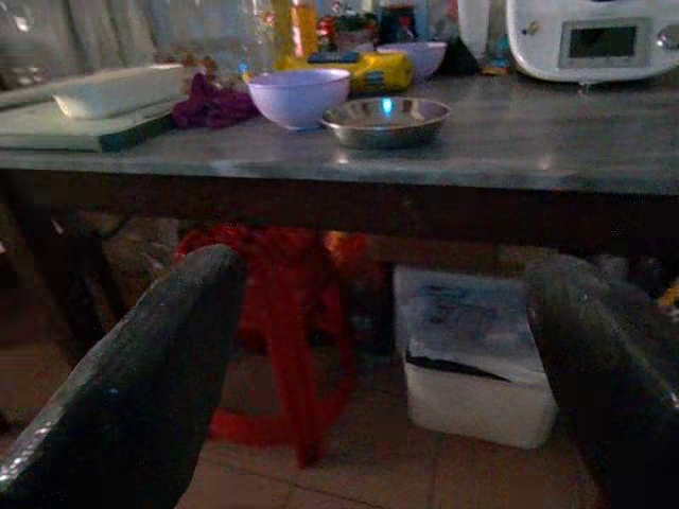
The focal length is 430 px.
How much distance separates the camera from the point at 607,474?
0.070 metres

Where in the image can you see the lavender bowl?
(298, 95)

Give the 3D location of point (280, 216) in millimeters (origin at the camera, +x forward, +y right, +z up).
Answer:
(516, -71, 39)

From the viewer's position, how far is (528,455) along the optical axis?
905mm

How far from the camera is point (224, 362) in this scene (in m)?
0.087

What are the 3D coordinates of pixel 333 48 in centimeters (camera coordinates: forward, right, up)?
(89.7, -1.4, 42.1)

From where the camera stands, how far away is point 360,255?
107.4 centimetres

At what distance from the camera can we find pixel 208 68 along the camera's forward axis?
40.53 inches

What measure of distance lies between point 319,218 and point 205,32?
79.1 centimetres

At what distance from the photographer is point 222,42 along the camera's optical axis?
3.403 feet

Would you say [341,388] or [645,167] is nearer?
[645,167]

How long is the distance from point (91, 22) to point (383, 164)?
109.7 centimetres

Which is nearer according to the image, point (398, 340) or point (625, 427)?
point (625, 427)

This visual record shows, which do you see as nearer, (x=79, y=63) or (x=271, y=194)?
(x=271, y=194)

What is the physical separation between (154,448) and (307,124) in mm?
541

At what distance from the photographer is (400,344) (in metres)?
0.930

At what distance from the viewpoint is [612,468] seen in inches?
2.71

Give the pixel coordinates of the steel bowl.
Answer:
(387, 119)

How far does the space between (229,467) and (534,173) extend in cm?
87.6
